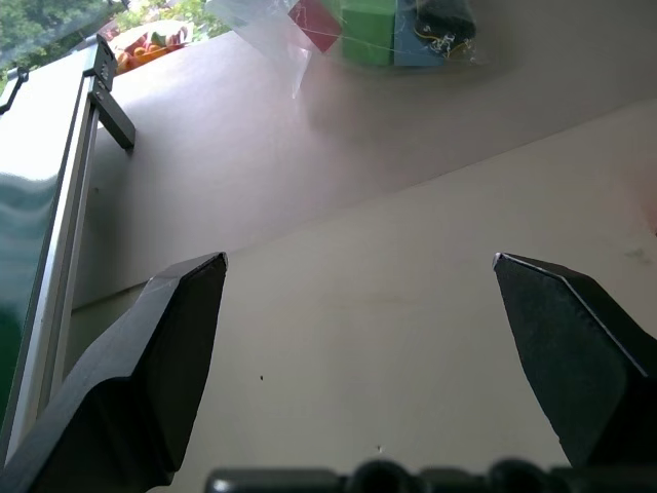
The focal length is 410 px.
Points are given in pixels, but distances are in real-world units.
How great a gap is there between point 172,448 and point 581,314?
75 mm

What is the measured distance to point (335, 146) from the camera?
1.021 feet

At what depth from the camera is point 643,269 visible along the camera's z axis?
19.0cm

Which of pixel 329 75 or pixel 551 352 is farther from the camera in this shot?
pixel 329 75

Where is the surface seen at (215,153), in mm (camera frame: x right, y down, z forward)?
(-96, -81, 344)

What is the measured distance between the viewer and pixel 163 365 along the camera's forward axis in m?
0.065

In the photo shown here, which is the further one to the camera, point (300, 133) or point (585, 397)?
point (300, 133)

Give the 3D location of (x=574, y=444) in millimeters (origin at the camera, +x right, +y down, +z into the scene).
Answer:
(44, 36, 72)

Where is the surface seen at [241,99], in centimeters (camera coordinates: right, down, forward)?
(-8.3, -14.4, 38.8)

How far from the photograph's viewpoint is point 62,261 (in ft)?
0.714

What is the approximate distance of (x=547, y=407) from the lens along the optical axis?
81 mm

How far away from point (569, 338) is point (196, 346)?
0.071m

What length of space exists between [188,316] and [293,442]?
5.29 inches

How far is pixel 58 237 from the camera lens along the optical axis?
8.89 inches

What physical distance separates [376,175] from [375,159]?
17 mm

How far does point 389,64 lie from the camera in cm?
36.4

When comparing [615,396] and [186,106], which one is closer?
[615,396]

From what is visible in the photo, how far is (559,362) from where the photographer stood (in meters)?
0.077

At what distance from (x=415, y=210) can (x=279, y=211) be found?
9.3cm

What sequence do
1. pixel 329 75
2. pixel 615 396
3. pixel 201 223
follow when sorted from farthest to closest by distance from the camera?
pixel 329 75 → pixel 201 223 → pixel 615 396

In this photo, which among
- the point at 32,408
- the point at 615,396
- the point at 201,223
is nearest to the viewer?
the point at 615,396

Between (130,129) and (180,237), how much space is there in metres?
0.166

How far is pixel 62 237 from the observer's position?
227 millimetres
